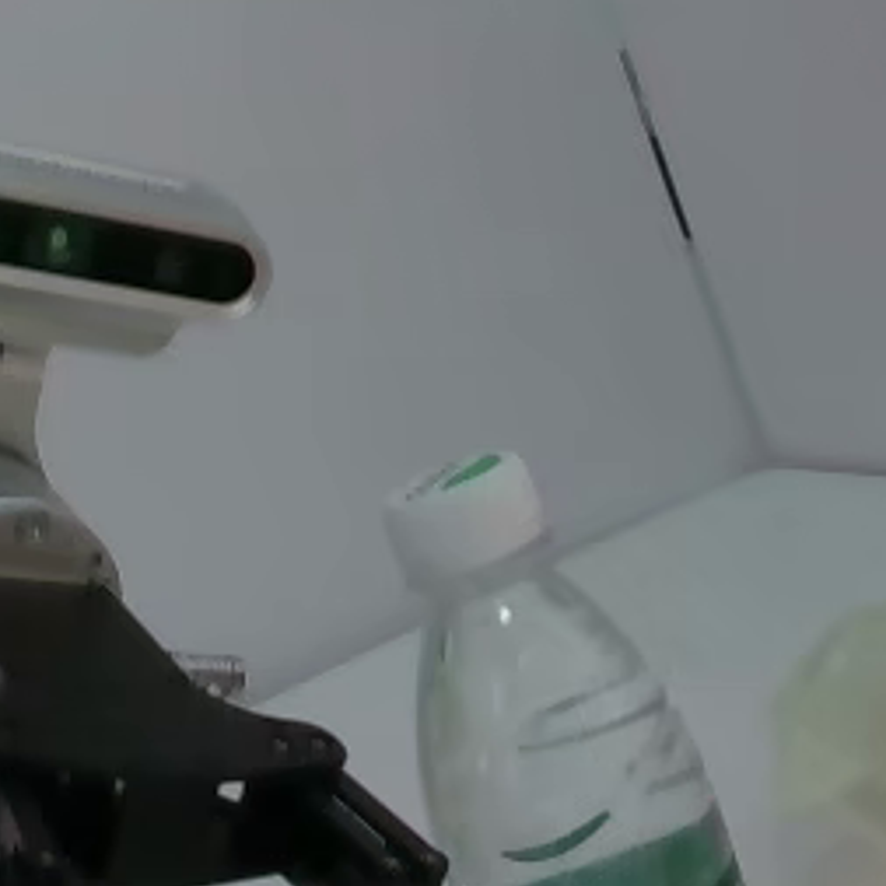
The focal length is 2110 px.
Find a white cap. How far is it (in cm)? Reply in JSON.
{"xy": [457, 523], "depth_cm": 43.9}
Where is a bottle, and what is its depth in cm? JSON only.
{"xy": [572, 803], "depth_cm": 43.4}
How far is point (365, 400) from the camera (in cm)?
103.6
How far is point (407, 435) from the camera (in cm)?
104.3
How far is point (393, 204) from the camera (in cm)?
104.0
